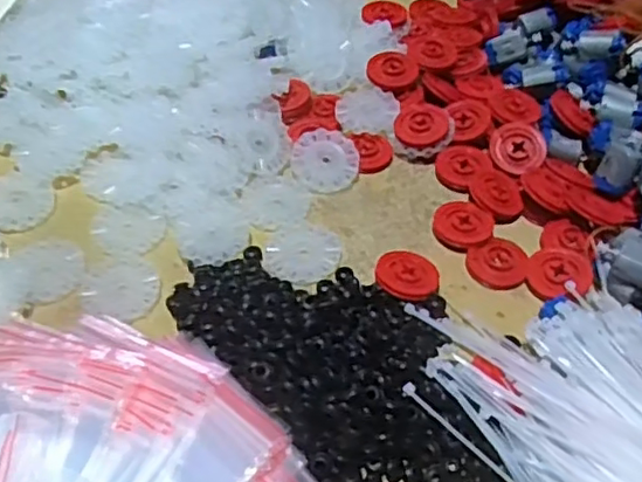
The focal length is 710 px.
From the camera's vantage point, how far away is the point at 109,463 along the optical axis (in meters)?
0.292

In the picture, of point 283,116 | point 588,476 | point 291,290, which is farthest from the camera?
point 283,116

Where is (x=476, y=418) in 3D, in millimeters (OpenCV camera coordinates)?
(66, 75, 301)

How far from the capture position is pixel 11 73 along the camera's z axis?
1.414 ft

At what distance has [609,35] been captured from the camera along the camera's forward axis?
431 millimetres

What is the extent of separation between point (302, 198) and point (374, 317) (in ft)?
0.312

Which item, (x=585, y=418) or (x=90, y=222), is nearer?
(x=585, y=418)

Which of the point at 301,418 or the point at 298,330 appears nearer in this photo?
the point at 301,418

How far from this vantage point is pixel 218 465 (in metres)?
0.288

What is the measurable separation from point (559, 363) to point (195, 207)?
203 mm

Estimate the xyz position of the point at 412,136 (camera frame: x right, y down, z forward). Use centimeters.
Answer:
(5.4, -6.2, 42.1)

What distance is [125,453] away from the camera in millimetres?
295

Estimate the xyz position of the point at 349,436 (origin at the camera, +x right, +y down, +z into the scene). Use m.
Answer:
(0.012, 0.082, 0.296)

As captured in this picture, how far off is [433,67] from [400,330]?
0.668ft

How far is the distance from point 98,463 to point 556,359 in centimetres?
20.4

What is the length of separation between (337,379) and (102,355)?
4.16 inches

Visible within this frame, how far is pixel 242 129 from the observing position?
1.370 ft

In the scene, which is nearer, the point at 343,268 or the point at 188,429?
the point at 188,429

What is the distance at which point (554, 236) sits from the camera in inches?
15.15

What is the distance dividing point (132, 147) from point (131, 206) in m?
0.038

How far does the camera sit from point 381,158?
425mm

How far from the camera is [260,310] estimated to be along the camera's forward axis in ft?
1.130

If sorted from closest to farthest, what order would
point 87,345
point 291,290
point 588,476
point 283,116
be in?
point 588,476 < point 87,345 < point 291,290 < point 283,116
